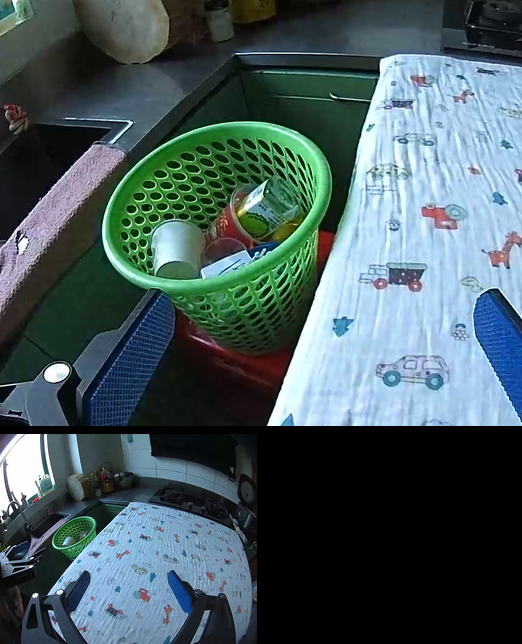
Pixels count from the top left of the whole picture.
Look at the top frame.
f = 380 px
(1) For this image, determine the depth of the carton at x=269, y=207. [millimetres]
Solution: about 471 mm
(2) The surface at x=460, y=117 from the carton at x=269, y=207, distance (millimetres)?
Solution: about 281 mm
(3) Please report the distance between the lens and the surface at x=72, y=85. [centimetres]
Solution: about 89.4 cm
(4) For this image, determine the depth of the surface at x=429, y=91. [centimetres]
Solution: about 49.9 cm
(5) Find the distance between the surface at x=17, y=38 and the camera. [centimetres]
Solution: about 75.1 cm
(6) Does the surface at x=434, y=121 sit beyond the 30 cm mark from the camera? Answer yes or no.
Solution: yes
